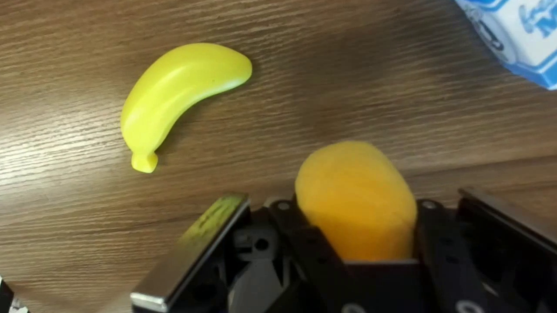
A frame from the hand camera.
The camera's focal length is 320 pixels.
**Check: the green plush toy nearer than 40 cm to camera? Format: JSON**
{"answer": null}

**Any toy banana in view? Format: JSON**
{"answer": true}

